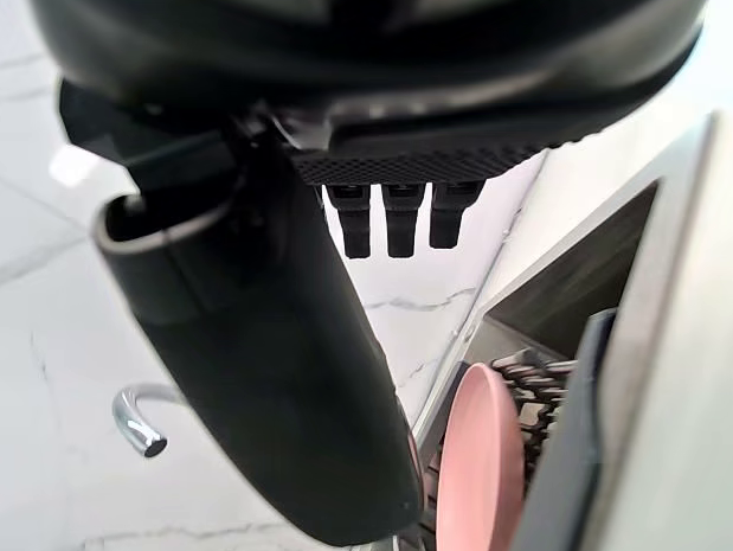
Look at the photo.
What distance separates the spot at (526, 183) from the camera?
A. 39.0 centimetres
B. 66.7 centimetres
B
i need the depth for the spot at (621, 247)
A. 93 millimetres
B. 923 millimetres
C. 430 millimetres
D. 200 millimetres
D
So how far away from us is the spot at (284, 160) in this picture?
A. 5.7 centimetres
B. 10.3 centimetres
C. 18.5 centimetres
A
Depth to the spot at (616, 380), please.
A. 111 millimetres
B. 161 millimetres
A
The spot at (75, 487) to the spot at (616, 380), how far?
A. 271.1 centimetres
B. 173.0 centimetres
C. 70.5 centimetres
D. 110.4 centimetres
C
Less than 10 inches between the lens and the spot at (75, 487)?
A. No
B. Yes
A
